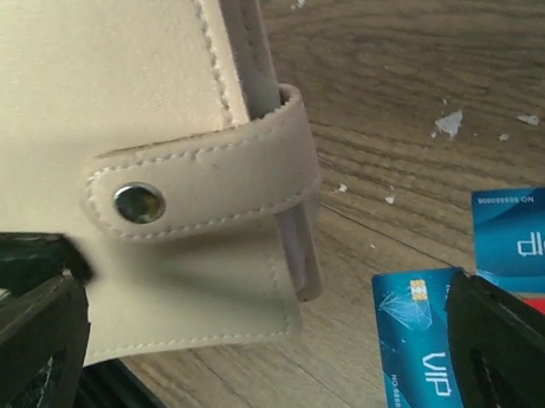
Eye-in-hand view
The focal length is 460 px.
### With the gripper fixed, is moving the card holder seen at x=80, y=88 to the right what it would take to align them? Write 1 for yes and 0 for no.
1

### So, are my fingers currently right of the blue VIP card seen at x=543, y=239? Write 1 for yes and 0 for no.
0

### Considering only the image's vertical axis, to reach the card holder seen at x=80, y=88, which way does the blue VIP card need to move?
Up.

